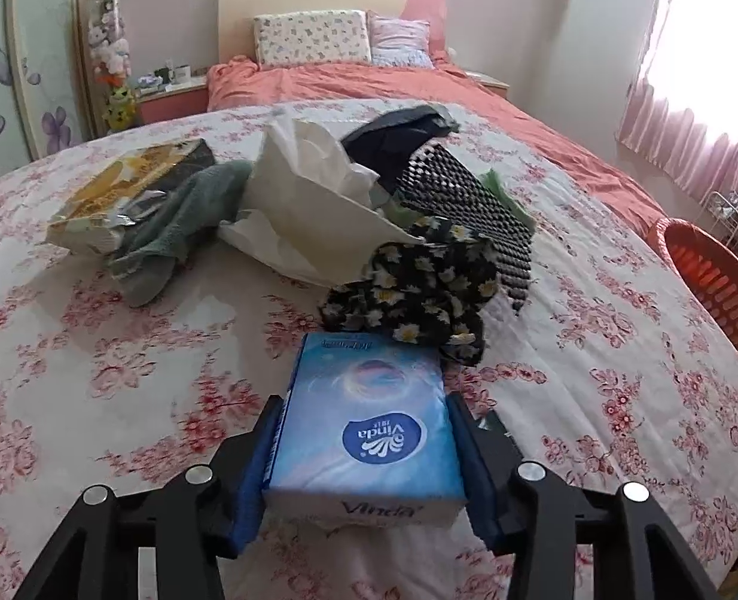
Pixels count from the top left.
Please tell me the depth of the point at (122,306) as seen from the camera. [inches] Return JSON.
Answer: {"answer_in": 6.4}
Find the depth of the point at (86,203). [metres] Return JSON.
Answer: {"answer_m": 0.175}
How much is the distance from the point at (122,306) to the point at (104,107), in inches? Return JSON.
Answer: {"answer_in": 90.7}
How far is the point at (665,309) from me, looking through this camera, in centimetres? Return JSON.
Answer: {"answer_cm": 20.8}
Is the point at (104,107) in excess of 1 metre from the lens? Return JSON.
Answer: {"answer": true}
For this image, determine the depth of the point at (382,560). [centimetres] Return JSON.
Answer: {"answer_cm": 9.8}
